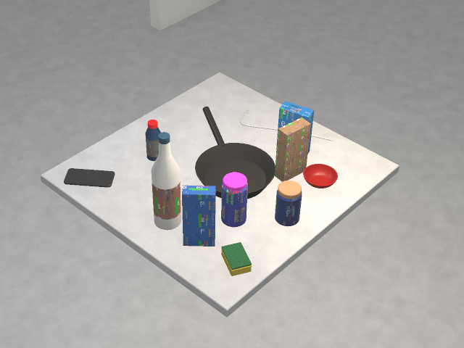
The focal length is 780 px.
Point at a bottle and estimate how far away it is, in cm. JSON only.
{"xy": [152, 140], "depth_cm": 233.3}
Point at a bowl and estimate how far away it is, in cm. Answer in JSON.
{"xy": [320, 175], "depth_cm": 234.3}
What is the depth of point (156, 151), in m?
2.364
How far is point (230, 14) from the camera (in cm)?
436.6
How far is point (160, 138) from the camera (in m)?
1.982
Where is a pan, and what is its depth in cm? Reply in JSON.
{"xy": [233, 162], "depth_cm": 238.4}
